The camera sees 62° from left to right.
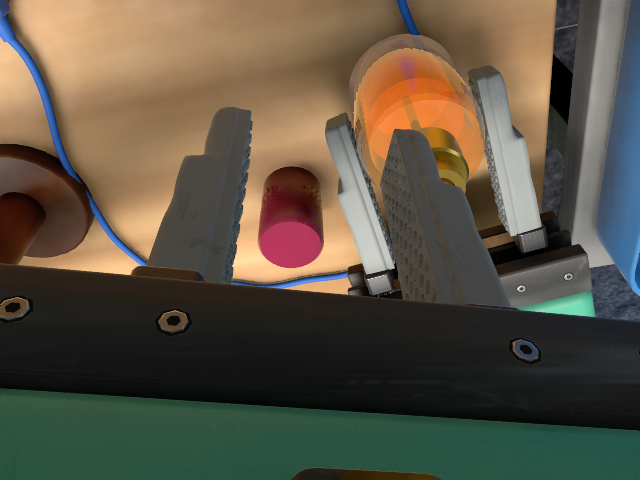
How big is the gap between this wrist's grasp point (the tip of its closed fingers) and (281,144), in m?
0.130

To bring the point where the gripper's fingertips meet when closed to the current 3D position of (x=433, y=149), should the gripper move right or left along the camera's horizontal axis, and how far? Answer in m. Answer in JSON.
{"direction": "right", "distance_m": 0.042}

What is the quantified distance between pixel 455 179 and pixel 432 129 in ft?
0.082

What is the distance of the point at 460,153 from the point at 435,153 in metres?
0.010

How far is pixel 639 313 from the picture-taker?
1551 mm

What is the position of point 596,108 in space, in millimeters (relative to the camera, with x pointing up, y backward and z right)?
(69, -280, 146)

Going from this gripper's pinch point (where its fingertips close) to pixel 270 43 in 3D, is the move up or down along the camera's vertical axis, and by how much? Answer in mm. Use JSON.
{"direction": "up", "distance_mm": 66}

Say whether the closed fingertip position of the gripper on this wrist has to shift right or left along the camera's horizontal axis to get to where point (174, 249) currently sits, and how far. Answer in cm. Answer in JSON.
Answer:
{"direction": "left", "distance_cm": 2.8}

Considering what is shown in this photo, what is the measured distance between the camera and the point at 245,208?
12.40 inches

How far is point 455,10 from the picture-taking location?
0.246 metres

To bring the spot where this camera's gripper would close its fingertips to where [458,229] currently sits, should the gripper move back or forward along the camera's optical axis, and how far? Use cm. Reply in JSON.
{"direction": "back", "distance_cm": 4.1}

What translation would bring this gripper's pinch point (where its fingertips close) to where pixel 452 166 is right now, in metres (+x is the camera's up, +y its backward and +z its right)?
(-0.002, -0.030, 0.048)

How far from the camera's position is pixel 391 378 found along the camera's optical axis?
0.230ft

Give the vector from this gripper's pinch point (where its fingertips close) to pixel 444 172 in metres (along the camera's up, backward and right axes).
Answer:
(-0.004, -0.028, 0.045)

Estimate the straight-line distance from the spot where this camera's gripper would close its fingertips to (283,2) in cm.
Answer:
11.4

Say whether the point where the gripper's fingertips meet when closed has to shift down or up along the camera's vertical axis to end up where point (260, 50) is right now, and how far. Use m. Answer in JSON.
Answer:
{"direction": "up", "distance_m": 0.063}

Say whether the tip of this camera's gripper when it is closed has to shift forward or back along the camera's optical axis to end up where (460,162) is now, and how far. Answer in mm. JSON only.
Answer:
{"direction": "forward", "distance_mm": 35}

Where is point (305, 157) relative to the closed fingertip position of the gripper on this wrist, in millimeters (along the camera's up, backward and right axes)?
(17, -131, -8)

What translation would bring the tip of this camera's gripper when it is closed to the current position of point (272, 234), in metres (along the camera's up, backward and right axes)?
(-0.026, -0.103, -0.023)
